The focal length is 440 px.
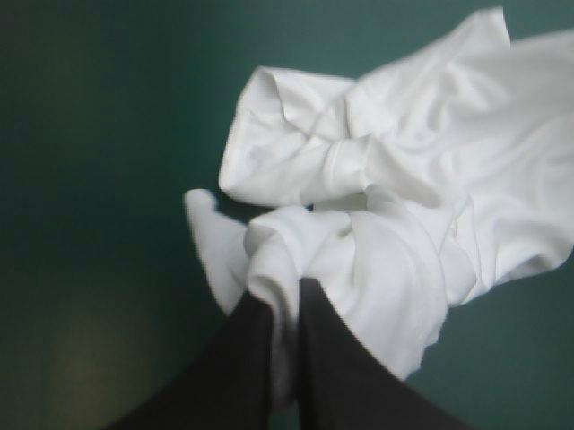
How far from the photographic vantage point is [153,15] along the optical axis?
0.36m

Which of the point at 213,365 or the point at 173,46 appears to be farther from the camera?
the point at 173,46

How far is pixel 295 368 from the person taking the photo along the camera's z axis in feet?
0.34

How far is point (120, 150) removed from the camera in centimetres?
34.7

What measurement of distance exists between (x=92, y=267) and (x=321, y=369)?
0.983 feet

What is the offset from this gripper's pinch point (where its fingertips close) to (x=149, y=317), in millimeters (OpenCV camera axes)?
(-101, 61, 209)

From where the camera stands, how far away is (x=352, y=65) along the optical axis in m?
0.36

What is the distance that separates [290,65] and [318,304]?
0.29m

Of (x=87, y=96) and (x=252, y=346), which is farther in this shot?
(x=87, y=96)

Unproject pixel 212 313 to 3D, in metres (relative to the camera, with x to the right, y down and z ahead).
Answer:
(-0.053, 0.090, 0.330)

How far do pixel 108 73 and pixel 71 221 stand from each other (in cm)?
12.0

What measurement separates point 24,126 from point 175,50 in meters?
0.13

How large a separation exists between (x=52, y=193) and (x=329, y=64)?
238 millimetres

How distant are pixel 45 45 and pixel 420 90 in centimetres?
29.6

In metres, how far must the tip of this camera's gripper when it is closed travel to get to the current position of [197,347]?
0.23

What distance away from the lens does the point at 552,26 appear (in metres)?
0.36

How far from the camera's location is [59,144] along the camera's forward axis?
0.35 m

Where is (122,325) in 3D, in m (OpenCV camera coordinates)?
(-0.118, 0.098, 0.329)

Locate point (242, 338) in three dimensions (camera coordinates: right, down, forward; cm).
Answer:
(-0.8, 2.8, 8.5)

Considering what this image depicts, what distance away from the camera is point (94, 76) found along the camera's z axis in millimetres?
355

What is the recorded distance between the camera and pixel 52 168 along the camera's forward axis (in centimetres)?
34.5

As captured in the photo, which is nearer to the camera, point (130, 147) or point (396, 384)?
point (396, 384)

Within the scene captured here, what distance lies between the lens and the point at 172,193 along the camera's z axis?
0.34 metres

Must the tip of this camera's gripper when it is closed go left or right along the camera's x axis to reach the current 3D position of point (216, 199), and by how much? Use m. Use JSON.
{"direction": "left", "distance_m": 0.053}

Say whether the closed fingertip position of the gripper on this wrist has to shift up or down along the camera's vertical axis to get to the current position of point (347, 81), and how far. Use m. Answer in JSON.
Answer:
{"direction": "up", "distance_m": 0.118}
